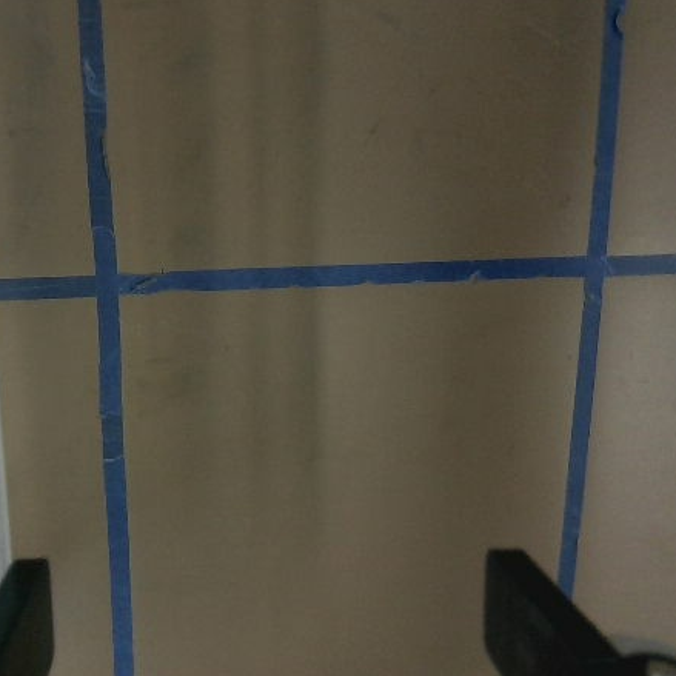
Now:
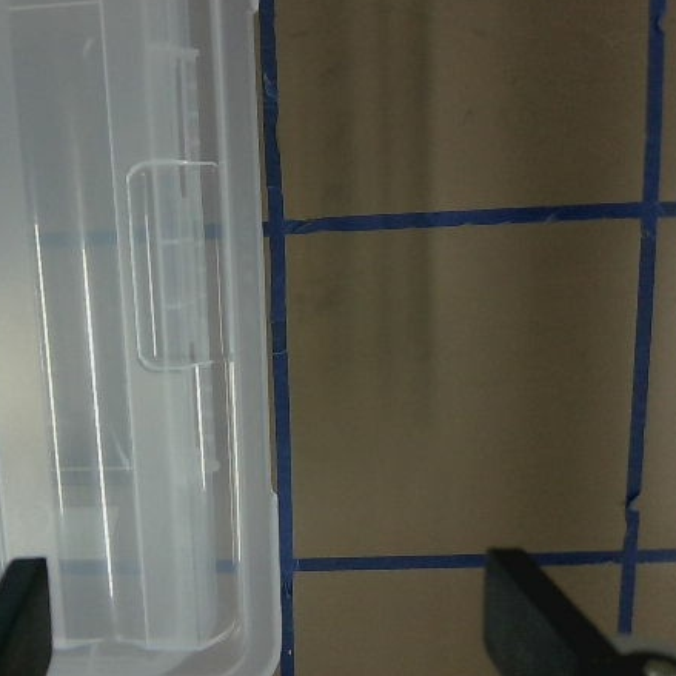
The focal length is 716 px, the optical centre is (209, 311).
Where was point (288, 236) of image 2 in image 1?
[124, 297]
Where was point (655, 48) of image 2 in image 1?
[611, 54]
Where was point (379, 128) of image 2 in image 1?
[251, 148]
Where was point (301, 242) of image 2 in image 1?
[141, 306]
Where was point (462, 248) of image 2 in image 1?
[361, 315]
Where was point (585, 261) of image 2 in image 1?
[516, 331]
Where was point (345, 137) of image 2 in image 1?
[203, 159]
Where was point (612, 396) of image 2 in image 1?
[542, 501]
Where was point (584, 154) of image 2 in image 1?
[518, 192]
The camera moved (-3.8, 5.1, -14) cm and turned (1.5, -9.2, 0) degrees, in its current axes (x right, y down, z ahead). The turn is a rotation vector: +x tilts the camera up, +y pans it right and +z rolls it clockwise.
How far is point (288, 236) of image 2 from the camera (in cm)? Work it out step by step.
In image 1: (124, 297)
Lens distortion: small
Without the rotation = (124, 297) rotated by (-1.5, 9.2, 0) degrees = (239, 316)
Shift in y = 316 - 236 = 80 px
Pixels from centre = 316 - 311 = 5 px
Depth = (focal length * move down - pixels from centre * move ahead) / shift = (716 * 5.1 - 5 * (-14)) / 80 = (3651.6 - (-70)) / 80 = 3721.6 / 80 = 46.5 cm
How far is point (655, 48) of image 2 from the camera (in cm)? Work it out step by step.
In image 1: (611, 54)
Lens distortion: small
Without the rotation = (611, 54) rotated by (-1.5, 9.2, 0) degrees = (774, 47)
Shift in x = 774 - 655 = 119 px
Pixels from centre = 774 - 209 = 565 px
Depth = (focal length * move right - pixels from centre * move ahead) / shift = (716 * (-3.8) - 565 * (-14)) / 119 = (-2720.8 - (-7910)) / 119 = 5189.2 / 119 = 43.6 cm
